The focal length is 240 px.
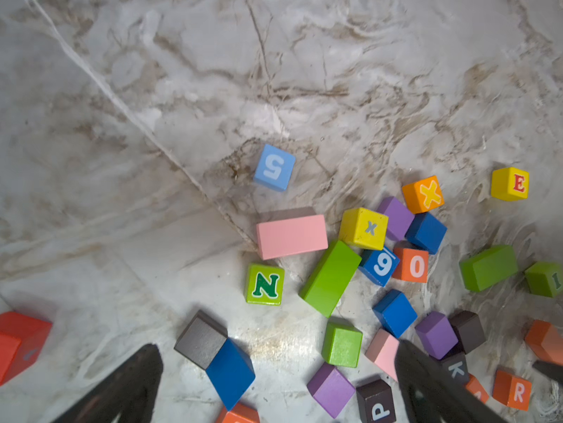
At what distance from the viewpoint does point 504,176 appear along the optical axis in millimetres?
272

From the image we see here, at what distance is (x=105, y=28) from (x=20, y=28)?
2.27 inches

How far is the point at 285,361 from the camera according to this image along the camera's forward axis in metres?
0.213

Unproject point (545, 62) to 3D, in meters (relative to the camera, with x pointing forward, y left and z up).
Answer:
(0.324, -0.348, 0.184)

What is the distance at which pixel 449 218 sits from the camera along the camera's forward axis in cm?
26.7

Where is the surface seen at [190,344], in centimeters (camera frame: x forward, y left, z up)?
(18.3, 7.2, -9.8)

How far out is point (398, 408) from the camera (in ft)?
0.775

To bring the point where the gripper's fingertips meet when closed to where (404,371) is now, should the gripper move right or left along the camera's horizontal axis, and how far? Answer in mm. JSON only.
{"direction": "right", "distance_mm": 47}

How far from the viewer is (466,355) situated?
259 millimetres

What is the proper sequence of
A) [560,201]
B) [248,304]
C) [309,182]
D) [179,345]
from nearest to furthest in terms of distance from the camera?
[179,345] < [248,304] < [309,182] < [560,201]

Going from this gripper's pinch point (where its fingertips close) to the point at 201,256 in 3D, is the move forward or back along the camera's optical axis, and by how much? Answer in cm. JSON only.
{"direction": "forward", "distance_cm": 10.9}

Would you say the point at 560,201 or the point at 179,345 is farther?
the point at 560,201

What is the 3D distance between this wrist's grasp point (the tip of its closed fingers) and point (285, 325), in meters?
0.129

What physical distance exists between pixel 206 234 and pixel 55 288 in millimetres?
117

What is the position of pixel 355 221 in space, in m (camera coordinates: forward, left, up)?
(0.209, -0.065, -0.009)

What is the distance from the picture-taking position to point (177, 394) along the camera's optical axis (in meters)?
0.191

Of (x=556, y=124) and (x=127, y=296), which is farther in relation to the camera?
(x=556, y=124)

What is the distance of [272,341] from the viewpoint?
21.1cm

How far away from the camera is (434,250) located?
0.241m

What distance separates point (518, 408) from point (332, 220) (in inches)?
11.04

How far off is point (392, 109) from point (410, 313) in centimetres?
19.8

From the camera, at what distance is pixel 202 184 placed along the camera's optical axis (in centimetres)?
20.7

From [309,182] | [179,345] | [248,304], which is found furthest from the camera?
[309,182]

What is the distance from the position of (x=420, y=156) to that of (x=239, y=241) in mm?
213

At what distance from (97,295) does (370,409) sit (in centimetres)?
25.3

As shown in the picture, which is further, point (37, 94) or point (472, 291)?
point (472, 291)

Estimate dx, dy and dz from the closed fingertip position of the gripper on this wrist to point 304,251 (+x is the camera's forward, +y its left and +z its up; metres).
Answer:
(0.114, -0.021, 0.020)
